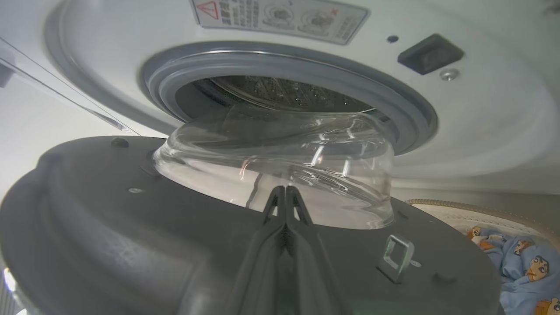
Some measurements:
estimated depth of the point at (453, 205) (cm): 38
